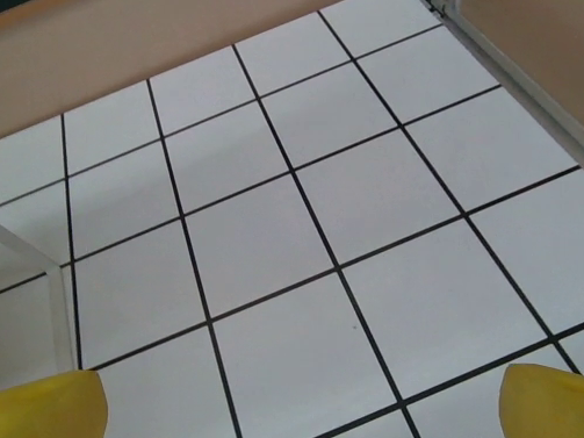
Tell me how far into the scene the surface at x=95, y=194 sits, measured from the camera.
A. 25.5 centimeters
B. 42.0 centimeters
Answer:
B
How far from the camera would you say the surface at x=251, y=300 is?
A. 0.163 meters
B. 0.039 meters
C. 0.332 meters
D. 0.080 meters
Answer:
C
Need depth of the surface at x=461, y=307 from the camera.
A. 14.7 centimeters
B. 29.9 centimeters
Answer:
B
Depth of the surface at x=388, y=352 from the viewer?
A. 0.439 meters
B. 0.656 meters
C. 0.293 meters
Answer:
C
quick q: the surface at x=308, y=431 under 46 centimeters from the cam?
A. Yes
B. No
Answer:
A
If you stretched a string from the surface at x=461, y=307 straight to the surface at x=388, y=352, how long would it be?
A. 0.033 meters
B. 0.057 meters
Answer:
B
